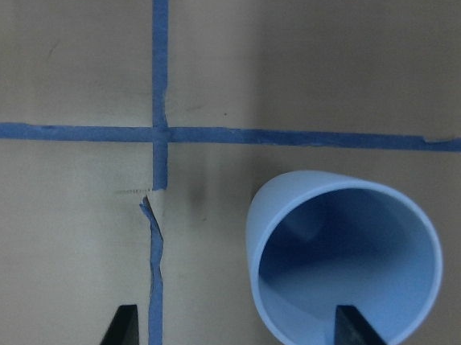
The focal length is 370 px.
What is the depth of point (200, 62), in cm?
24.1
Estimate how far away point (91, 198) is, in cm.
25.6
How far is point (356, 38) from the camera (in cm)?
23.9
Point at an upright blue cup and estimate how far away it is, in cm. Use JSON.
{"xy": [344, 256], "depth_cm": 22.7}
